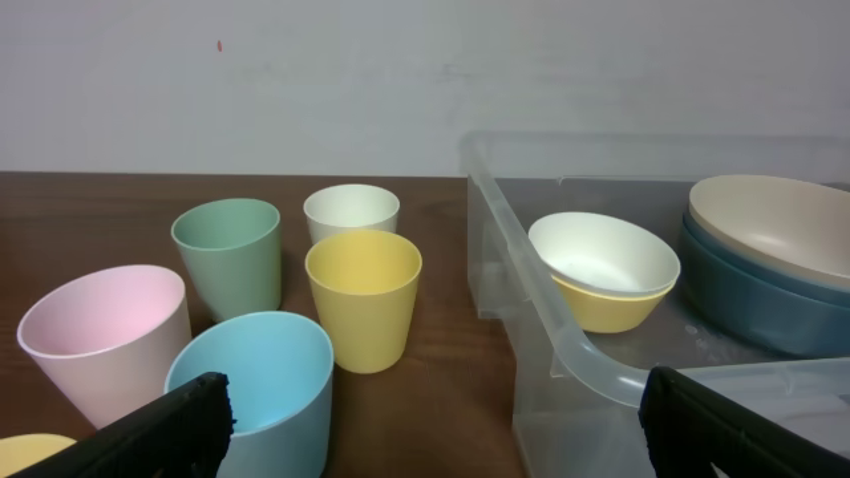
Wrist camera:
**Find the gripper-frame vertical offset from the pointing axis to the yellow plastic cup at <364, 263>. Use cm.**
down: 8.9

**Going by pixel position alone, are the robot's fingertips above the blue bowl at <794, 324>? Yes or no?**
no

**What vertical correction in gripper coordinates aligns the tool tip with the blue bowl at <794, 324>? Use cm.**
down: 11.1

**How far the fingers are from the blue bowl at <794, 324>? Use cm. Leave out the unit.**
32.6

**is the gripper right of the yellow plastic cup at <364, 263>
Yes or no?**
yes

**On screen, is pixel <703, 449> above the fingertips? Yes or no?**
no

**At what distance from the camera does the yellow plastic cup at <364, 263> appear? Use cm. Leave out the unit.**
32.9

